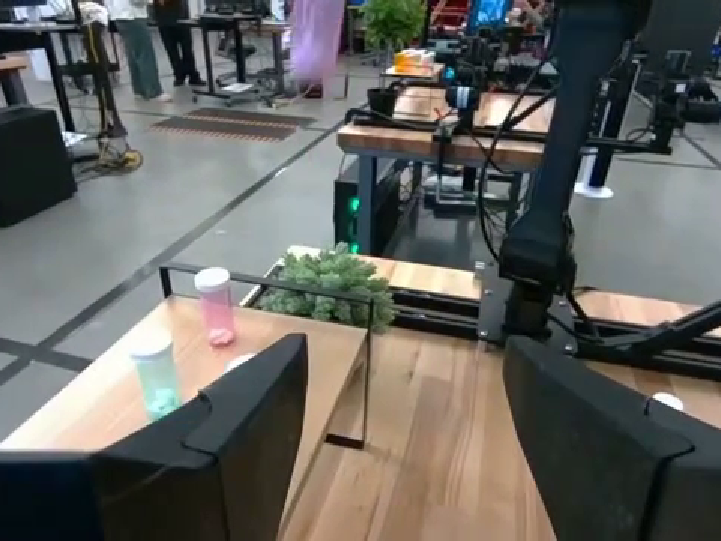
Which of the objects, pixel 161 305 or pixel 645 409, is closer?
pixel 645 409

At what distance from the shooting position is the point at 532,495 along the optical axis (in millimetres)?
444

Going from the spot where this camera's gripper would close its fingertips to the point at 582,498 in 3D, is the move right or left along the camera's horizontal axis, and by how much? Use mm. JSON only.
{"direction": "right", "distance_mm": 23}

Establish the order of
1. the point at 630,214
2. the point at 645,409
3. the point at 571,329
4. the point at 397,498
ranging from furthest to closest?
1. the point at 630,214
2. the point at 571,329
3. the point at 397,498
4. the point at 645,409

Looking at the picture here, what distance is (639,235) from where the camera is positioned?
9.024 ft

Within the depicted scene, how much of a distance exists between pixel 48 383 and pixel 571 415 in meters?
2.030

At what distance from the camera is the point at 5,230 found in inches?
108.20

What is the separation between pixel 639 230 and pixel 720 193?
109.5 centimetres

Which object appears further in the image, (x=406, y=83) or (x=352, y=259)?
(x=406, y=83)

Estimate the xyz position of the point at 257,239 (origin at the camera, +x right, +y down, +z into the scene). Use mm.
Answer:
(-565, -170, 2696)

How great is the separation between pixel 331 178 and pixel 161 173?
4.038ft

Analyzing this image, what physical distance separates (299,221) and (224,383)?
2.874 metres

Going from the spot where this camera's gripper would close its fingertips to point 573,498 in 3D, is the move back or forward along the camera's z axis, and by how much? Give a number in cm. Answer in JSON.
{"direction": "back", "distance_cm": 3.1}

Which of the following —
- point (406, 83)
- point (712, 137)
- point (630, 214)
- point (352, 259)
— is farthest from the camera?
point (712, 137)

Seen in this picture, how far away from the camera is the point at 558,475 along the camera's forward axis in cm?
8.3

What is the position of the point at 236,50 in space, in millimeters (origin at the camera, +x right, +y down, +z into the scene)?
(-1322, -2352, 5221)

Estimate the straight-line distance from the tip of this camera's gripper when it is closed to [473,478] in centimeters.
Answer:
40.6

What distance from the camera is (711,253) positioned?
2576 mm

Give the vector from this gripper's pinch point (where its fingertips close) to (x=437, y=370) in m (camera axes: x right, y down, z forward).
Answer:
(0.083, 0.103, 0.486)

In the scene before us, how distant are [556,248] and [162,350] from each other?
44.8cm

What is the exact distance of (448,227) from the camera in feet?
8.174

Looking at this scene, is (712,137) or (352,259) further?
(712,137)

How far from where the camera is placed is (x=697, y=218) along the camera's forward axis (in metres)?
2.976

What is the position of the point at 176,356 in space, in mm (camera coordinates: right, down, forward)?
(-147, 69, 391)

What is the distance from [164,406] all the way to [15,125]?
3087mm

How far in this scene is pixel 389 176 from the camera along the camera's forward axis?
7.118 feet

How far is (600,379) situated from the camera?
0.082 metres
